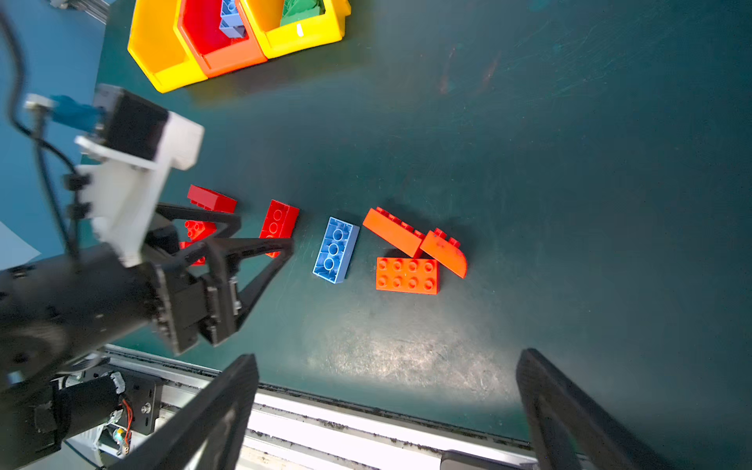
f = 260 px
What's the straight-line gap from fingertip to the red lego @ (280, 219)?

It's 270 mm.

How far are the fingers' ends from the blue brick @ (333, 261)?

Distance is 209 mm.

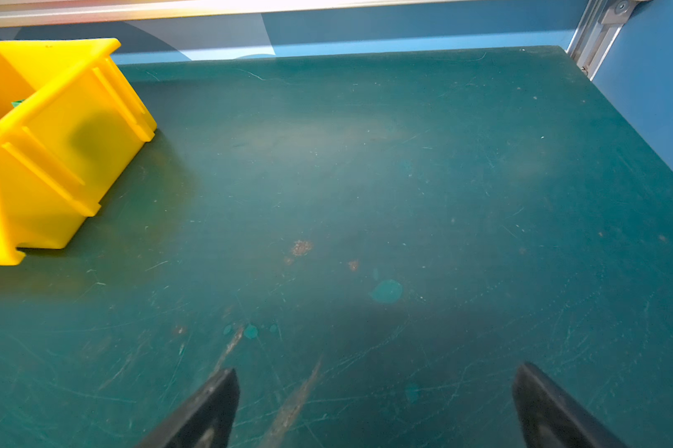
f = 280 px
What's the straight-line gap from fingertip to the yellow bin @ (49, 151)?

It's 247 mm.

